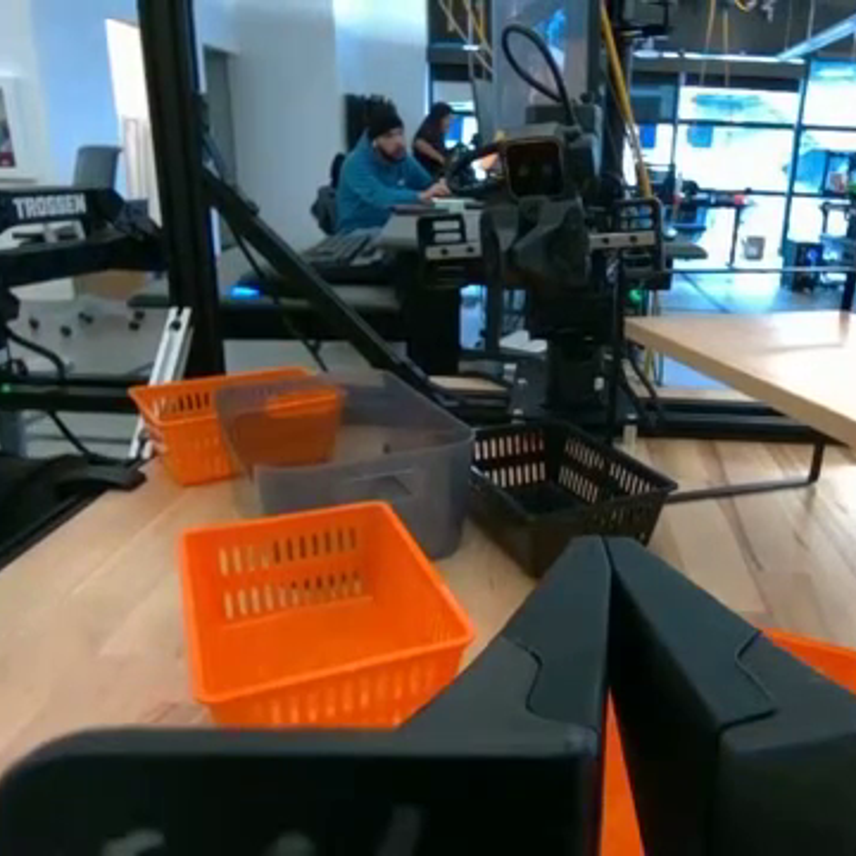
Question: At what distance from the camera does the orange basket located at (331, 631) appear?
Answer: Approximately 41.8 centimeters

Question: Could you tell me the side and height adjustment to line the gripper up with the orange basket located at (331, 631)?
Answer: 12.6 centimeters to the left; 19.0 centimeters down

